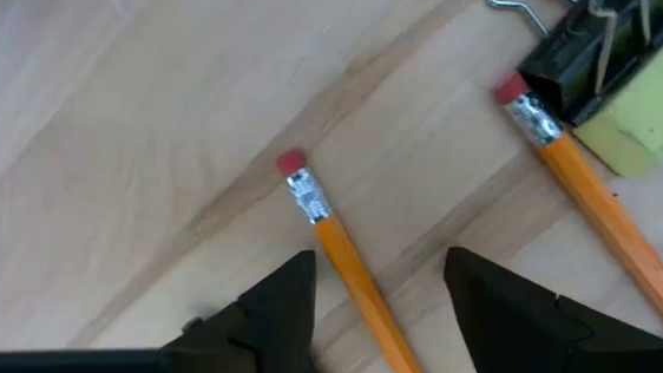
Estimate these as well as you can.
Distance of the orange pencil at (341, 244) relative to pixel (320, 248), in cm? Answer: approx 0.6 centimetres
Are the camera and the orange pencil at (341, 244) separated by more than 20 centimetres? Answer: no
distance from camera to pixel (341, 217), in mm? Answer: Looks like 94 millimetres.
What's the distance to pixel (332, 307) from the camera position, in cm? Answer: Maybe 10.1 centimetres.
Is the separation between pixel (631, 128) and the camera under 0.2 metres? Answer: yes
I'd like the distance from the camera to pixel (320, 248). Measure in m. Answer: I'd estimate 0.097 metres.
